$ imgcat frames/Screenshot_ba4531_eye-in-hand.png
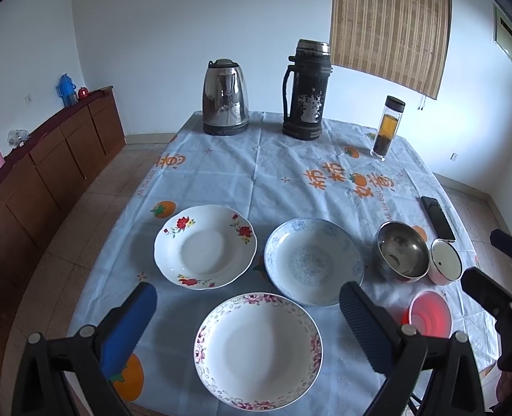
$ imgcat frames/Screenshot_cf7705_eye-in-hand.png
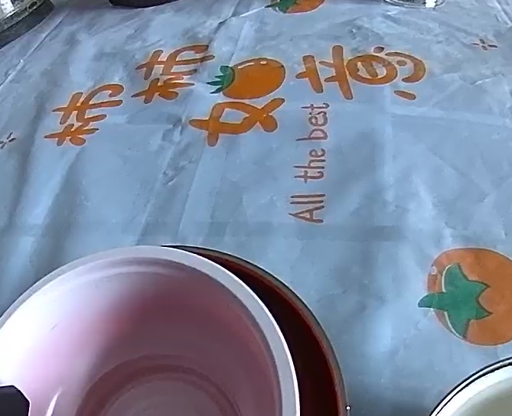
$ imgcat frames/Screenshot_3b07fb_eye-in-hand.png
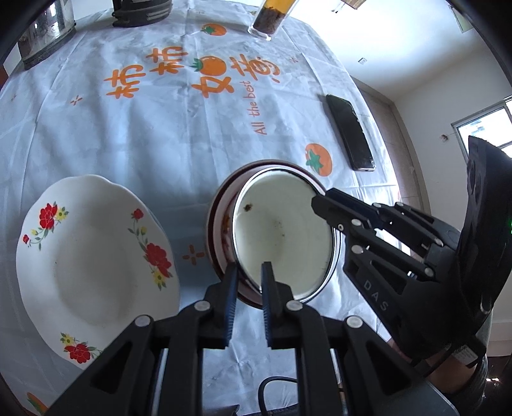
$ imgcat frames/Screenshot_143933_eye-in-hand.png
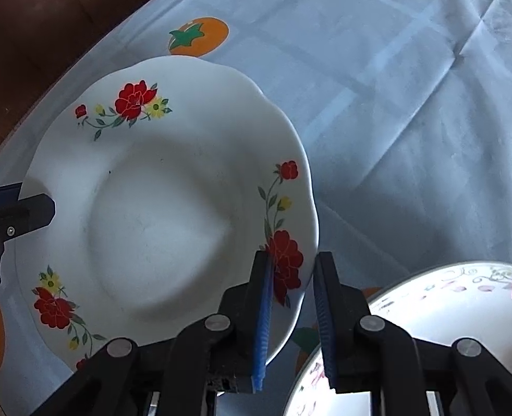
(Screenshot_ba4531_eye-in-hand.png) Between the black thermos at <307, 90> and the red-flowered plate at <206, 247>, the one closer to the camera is the red-flowered plate.
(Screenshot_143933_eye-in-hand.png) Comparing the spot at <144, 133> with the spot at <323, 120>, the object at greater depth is the spot at <323, 120>.
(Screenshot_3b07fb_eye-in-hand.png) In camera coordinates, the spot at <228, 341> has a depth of 68 millimeters.
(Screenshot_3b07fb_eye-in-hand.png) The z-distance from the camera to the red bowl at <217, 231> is 129 millimeters.
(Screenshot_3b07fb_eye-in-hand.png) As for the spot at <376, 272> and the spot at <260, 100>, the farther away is the spot at <260, 100>.
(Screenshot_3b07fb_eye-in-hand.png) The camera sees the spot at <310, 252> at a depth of 179 millimeters.
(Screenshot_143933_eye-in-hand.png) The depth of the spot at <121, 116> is 171 millimeters.
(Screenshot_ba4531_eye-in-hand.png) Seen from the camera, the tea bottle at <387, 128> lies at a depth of 580 millimeters.
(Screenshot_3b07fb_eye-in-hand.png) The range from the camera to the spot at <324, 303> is 230 millimeters.
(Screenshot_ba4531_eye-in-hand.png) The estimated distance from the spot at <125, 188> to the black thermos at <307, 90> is 1751 millimeters.
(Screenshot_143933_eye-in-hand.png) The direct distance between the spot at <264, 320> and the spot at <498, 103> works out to 226 millimeters.
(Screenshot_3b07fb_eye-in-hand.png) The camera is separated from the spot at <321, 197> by 149 millimeters.
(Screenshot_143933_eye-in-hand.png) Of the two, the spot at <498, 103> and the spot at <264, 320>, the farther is the spot at <498, 103>.
